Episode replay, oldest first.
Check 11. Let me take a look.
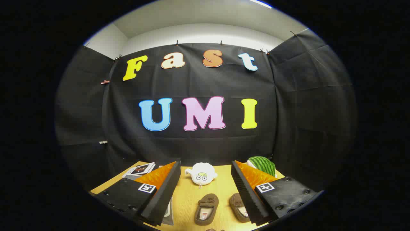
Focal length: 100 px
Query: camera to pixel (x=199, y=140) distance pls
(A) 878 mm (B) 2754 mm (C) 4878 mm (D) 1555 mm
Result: A
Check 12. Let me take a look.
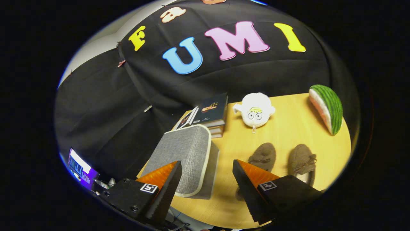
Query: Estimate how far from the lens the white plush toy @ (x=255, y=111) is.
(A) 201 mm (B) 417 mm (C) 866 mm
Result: B
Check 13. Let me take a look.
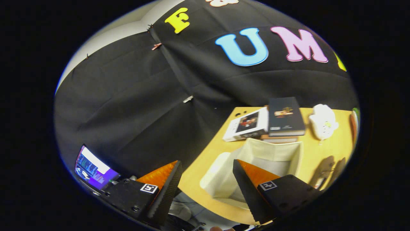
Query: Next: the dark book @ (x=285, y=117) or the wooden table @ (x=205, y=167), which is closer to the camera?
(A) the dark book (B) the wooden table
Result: A
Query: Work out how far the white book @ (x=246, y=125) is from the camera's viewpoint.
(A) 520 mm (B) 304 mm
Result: A
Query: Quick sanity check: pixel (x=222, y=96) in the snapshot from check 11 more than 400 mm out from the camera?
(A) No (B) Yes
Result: B
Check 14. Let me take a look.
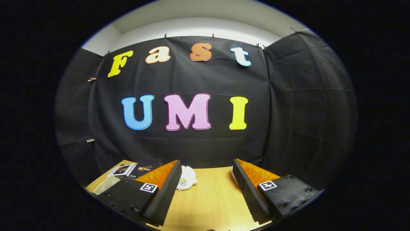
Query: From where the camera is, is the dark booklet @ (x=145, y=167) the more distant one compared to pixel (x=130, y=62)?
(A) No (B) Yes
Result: A
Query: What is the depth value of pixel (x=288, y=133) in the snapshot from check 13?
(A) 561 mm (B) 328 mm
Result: B
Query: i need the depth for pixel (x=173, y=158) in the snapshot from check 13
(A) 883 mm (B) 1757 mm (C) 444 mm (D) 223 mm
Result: A
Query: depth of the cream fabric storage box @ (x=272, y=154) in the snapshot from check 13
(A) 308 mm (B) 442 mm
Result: A
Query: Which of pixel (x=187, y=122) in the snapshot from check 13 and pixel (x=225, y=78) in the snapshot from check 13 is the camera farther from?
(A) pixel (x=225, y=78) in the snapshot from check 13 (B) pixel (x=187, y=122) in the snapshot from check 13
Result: B
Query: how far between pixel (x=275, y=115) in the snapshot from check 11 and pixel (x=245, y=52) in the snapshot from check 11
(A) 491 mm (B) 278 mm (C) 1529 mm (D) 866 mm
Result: D
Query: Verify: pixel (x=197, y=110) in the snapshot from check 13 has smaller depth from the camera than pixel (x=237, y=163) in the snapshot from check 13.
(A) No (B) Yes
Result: A
